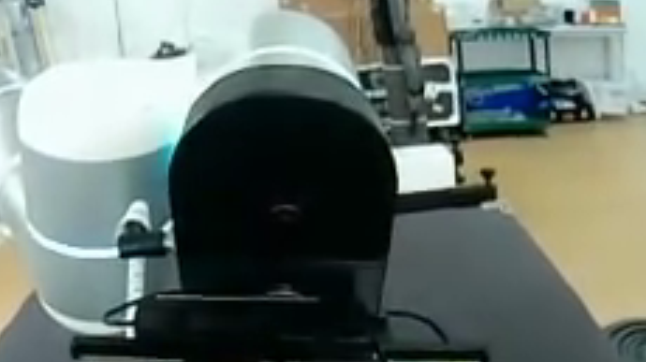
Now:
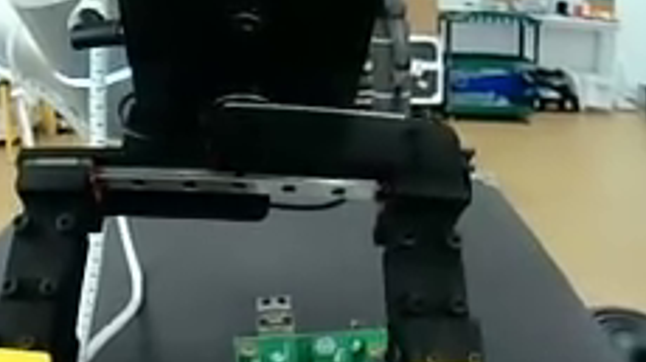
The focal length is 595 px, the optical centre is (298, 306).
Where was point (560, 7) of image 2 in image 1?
[567, 16]
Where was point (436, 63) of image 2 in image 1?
[450, 84]
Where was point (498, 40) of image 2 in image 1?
[509, 55]
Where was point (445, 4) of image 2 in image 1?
[454, 23]
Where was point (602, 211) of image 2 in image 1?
[625, 220]
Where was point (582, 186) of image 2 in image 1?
[604, 196]
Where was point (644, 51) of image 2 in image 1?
out of view
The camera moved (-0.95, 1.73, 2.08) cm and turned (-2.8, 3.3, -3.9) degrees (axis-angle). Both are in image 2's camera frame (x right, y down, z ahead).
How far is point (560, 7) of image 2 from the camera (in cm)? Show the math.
Match in image 1: (567, 16)
Lens distortion: too large to triangulate
Depth by eye ≈ 357.5 cm
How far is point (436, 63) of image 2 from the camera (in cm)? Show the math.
Match in image 1: (450, 84)
Lens distortion: too large to triangulate
Depth by eye ≈ 328.9 cm
